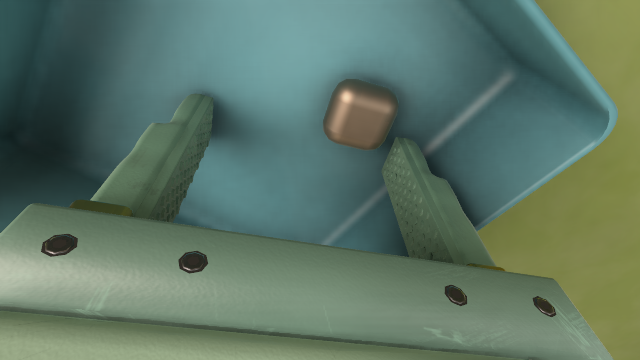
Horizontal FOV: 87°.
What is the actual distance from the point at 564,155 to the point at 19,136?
8.22 inches

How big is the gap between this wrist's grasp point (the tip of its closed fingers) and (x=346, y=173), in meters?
0.03

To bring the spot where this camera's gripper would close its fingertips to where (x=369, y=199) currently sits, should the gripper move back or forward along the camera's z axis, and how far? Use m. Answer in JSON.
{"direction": "forward", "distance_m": 0.024}

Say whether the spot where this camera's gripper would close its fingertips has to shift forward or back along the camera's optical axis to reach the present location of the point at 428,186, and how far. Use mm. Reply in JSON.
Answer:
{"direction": "back", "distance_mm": 29}

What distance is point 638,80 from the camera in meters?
0.15

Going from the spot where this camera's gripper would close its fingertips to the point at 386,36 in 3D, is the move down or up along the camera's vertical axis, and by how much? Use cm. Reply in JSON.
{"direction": "up", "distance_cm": 3.6}

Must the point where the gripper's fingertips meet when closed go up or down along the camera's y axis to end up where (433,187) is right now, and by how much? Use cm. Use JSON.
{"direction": "down", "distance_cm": 2.2}

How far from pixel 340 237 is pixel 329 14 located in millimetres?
113

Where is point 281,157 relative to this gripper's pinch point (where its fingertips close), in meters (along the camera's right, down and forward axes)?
(-0.011, 0.009, 0.007)

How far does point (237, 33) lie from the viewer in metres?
0.12

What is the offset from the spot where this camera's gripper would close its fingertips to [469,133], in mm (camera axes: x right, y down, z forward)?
(71, -1, -7)

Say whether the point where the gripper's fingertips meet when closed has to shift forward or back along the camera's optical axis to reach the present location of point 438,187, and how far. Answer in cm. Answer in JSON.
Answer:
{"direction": "back", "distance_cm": 2.8}

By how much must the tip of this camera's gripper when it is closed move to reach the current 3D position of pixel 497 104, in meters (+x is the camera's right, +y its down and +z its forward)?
(0.081, -0.012, -0.012)

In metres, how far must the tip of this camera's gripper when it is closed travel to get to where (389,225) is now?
0.06

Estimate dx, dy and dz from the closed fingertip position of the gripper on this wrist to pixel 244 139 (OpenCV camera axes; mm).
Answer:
(-27, 1, 1)

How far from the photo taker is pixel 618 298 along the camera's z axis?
24.9 cm

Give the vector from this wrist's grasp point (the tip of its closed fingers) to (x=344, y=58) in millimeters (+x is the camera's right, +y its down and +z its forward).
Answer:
(17, -29, -19)

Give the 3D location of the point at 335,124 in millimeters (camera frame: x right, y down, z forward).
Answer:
(6, -22, 132)

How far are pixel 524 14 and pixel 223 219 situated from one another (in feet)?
0.51

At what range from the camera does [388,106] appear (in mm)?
129
